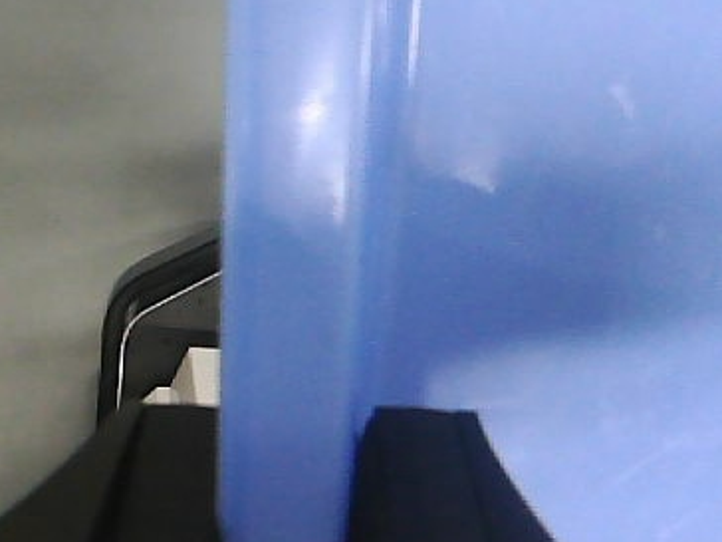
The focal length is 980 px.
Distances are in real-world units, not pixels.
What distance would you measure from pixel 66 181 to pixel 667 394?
2.956 feet

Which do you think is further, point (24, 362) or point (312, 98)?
point (24, 362)

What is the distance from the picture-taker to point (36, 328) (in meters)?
1.00

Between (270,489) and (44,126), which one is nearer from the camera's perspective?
(270,489)

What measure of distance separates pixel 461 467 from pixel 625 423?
0.176ft

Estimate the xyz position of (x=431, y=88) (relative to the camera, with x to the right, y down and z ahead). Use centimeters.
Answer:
(0.9, -2.5, 13.3)

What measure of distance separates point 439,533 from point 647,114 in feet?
0.23

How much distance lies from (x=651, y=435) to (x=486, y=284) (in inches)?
1.33

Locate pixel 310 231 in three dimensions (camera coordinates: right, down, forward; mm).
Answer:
(-5, -4, 98)

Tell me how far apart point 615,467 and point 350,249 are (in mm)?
69

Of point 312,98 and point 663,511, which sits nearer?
point 312,98

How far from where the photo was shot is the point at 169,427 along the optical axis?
0.10 metres

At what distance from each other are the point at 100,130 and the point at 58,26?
0.354ft

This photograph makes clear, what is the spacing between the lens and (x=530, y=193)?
0.443 feet

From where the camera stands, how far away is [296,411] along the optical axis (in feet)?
0.33

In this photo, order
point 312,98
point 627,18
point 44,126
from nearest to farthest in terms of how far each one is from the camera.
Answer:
point 312,98 < point 627,18 < point 44,126

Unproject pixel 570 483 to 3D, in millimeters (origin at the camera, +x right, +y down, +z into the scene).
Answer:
(31, 32, 150)

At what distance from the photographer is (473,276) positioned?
13.9 cm

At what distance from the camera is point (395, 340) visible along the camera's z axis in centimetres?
14.7

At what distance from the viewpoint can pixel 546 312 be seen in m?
0.14

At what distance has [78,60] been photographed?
3.206ft

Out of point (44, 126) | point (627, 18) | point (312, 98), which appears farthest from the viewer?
point (44, 126)

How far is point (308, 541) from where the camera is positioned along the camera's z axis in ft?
0.33
